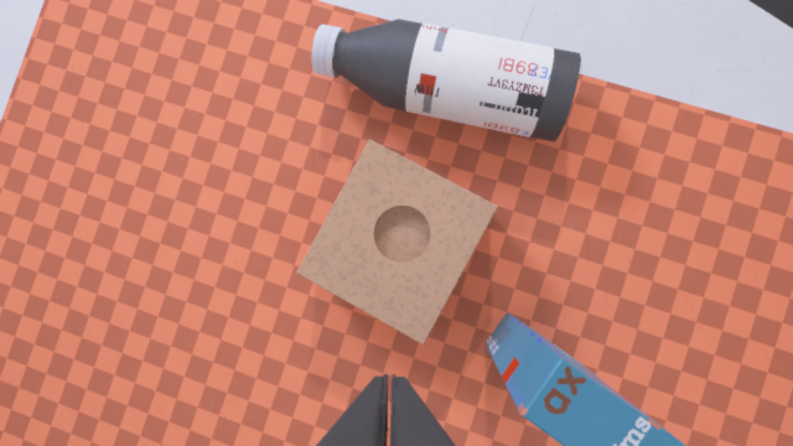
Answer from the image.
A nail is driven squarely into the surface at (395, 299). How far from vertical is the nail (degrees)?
0°
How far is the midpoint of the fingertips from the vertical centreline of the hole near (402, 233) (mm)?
50 mm
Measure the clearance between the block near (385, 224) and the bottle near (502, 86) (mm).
26 mm
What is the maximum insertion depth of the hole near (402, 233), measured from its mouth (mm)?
8 mm
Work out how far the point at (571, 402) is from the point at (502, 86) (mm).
172 mm
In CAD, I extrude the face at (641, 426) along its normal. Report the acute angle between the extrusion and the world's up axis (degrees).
1°
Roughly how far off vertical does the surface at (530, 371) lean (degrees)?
0°
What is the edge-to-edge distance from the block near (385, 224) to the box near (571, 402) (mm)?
36 mm
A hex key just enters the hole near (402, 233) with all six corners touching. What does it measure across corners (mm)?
32 mm
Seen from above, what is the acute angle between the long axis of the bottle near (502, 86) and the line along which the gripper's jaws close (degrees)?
13°
